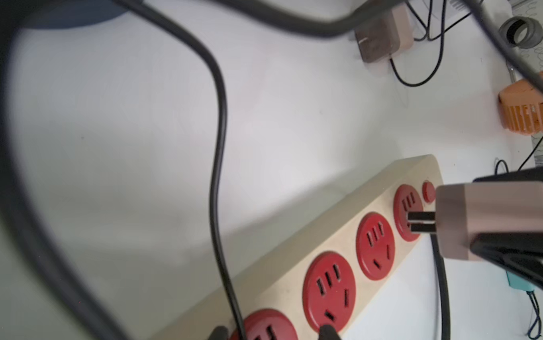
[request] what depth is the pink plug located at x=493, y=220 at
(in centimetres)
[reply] 12.7 centimetres
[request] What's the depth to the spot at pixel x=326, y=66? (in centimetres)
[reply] 18.9 centimetres
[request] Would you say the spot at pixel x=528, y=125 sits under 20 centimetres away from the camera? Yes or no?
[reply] no
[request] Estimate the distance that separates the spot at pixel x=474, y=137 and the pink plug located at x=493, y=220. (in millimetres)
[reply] 279 millimetres
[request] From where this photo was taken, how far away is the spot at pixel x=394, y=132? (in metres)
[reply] 0.230 metres
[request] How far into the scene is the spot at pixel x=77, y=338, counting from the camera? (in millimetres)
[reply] 90 millimetres
